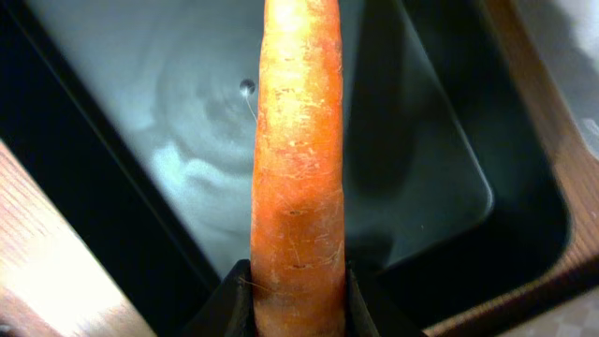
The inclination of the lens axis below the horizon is 76°.
